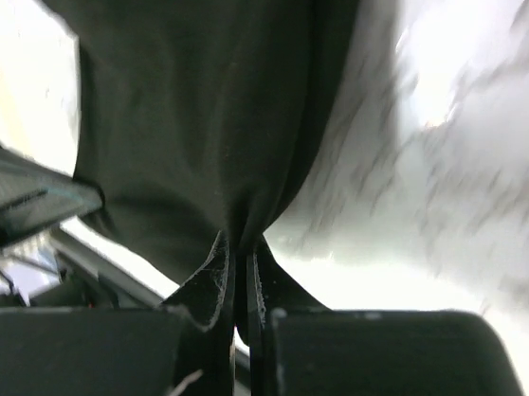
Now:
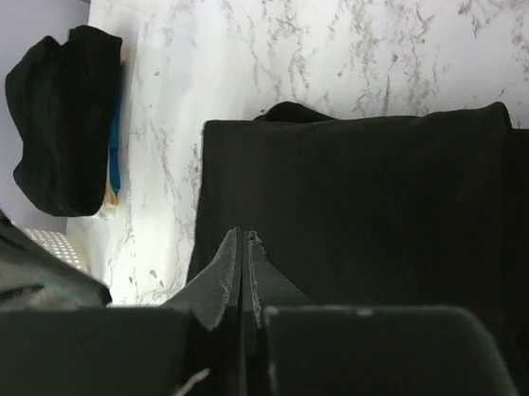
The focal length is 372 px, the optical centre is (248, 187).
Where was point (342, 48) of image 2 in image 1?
out of view
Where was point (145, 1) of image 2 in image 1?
out of view
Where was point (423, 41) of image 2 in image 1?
out of view
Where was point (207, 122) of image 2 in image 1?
out of view
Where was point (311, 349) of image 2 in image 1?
on the gripper
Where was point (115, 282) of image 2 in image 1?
out of view
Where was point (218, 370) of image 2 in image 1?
on the gripper
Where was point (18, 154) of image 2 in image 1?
out of view
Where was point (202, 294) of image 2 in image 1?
on the gripper
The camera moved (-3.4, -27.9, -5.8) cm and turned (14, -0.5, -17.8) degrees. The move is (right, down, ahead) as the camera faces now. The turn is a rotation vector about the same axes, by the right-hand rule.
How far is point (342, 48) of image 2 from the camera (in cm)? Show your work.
Match in image 1: out of view, so can't triangulate
Estimated depth ≈ 23.5 cm
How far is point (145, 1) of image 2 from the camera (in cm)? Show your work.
Match in image 1: out of view, so can't triangulate
Estimated depth ≈ 46.0 cm
